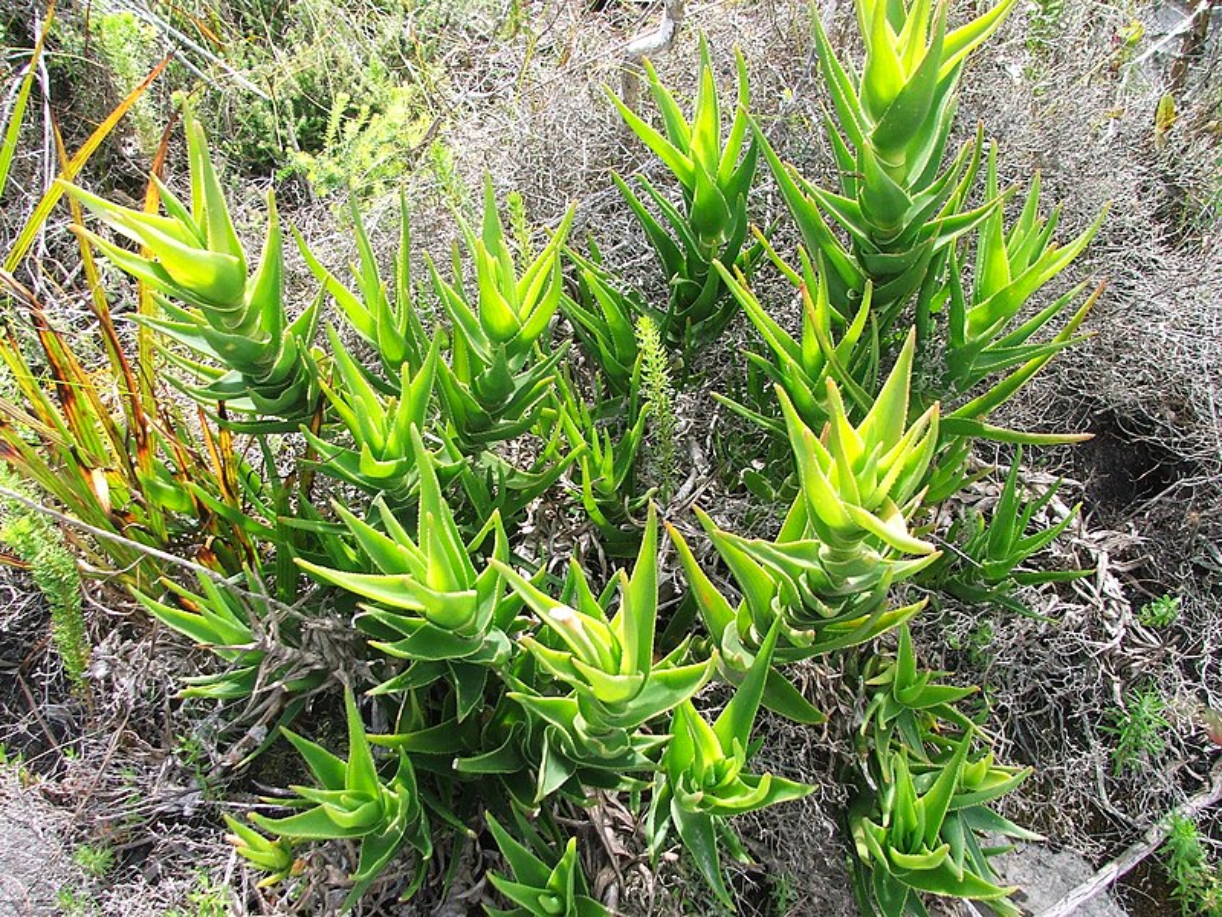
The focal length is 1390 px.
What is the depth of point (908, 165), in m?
1.234
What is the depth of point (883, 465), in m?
0.994
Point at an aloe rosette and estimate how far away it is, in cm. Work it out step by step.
Location: (833, 532)
Endpoints: (735, 657), (912, 336)
Size in pixels = sqrt((912 - 735)^2 + (657 - 336)^2) = 367 px
Physical size ≈ 27.0 cm
Distance = focal length * physical size / size in pixels = 1390 * 27.0 / 367 = 102.3 cm
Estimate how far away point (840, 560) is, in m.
1.009
